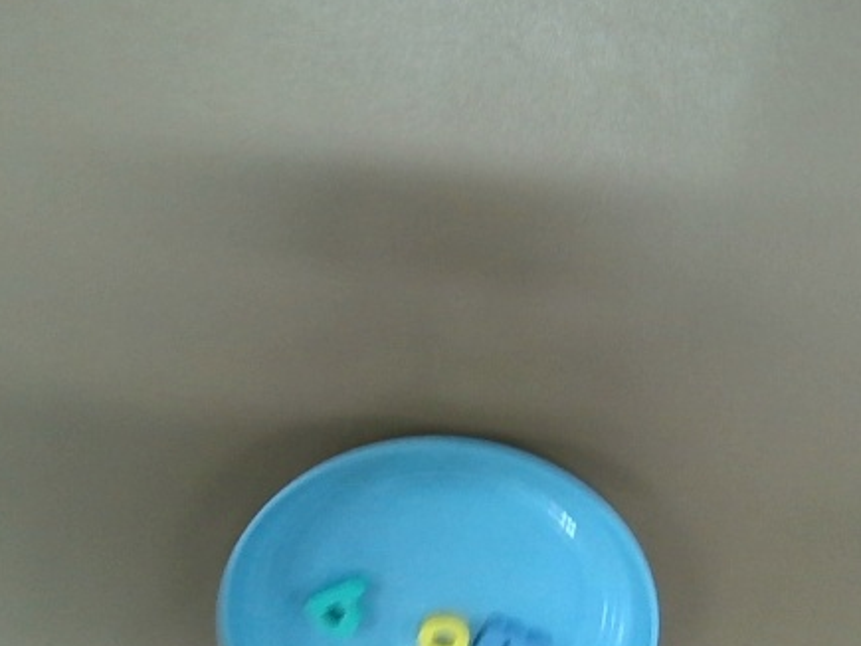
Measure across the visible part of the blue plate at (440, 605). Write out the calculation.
Actual size: about 19.6 cm
Opposite edges: (218, 620), (658, 620)
Size in pixels = 658 - 218 = 440 px
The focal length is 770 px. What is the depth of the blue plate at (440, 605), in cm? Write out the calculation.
Depth = focal length * actual size / size in pixels = 770 * 19.6 / 440 = 34.3 cm
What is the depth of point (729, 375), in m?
0.319
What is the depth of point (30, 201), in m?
0.300
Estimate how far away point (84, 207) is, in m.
0.301
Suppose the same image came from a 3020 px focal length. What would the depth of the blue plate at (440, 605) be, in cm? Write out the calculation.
Depth = focal length * actual size / size in pixels = 3020 * 19.6 / 440 = 134.5 cm
